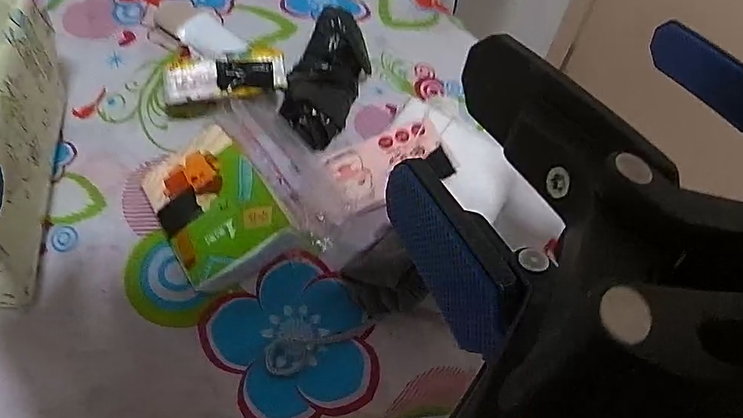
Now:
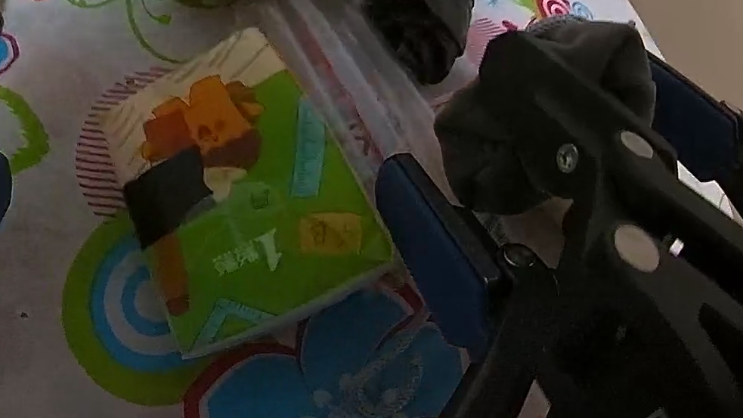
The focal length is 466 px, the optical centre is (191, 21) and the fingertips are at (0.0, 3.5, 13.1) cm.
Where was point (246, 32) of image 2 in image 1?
[212, 127]
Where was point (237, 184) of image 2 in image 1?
[213, 201]
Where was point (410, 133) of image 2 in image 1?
[306, 173]
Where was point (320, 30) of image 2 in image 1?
[252, 126]
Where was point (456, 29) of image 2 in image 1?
[335, 116]
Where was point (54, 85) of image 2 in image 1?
[102, 169]
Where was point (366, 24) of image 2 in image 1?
[282, 117]
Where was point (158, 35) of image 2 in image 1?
[161, 137]
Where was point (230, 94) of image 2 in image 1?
[205, 159]
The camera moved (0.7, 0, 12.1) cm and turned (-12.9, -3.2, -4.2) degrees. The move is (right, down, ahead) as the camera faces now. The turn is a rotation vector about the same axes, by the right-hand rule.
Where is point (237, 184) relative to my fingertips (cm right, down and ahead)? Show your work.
Match in image 1: (213, 201)
Lens distortion: too large to triangulate
Depth by eye ≈ 10.2 cm
Right of the camera ≈ 1.1 cm
Down from the camera ≈ 3.7 cm
Offset = (right, down, depth) - fingertips = (1.1, 3.7, 10.2) - (0.0, 3.5, 13.1) = (1.1, 0.2, -2.9) cm
Between the fingers? maybe
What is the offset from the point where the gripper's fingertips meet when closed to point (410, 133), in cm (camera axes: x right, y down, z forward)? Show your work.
Match in image 1: (306, 173)
Lens distortion: too large to triangulate
Depth by eye ≈ 12.2 cm
Right of the camera ≈ 6.4 cm
Down from the camera ≈ 3.2 cm
Offset = (right, down, depth) - fingertips = (6.4, 3.2, 12.2) - (0.0, 3.5, 13.1) = (6.4, -0.3, -0.9) cm
Between the fingers? no
